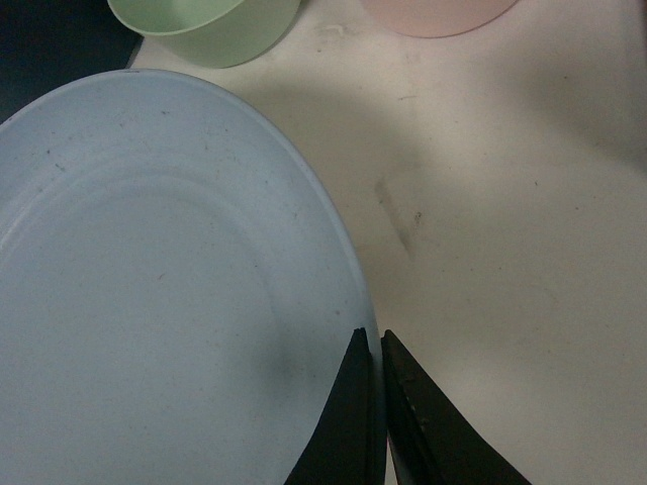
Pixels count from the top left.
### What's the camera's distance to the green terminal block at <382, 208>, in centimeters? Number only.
no green terminal block in view

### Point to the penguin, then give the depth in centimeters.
not found

